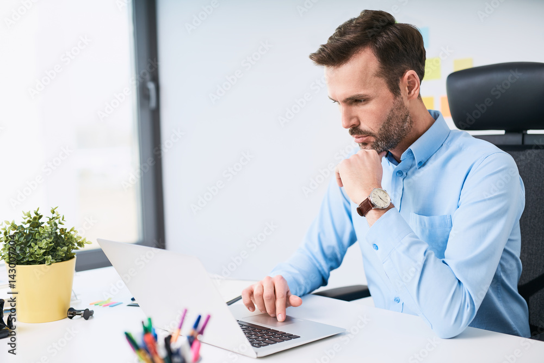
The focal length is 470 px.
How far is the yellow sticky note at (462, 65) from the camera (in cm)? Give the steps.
Edge pixels: (453, 65), (472, 63)
Actual size ≈ 7.7 cm
Size in pixels = √((472 - 453)² + (65 - 63)²) = 19 px
Distance from the camera = focal length · actual size / size in pixels = 470 · 7.7 / 19 = 190.5 cm
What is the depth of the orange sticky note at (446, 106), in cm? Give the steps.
Edge pixels: (442, 95), (446, 117)
Actual size ≈ 8.9 cm
Size in pixels = √((446 - 442)² + (117 - 95)²) = 22 px
Distance from the camera = focal length · actual size / size in pixels = 470 · 8.9 / 22 = 190.1 cm
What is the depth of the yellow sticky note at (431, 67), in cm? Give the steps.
Edge pixels: (432, 57), (432, 79)
Actual size ≈ 9.0 cm
Size in pixels = 79 - 57 = 22 px
Distance from the camera = focal length · actual size / size in pixels = 470 · 9.0 / 22 = 192.3 cm
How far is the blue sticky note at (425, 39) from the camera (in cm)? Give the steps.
Edge pixels: (421, 27), (428, 48)
Actual size ≈ 9.1 cm
Size in pixels = √((428 - 421)² + (48 - 27)²) = 22 px
Distance from the camera = focal length · actual size / size in pixels = 470 · 9.1 / 22 = 194.4 cm
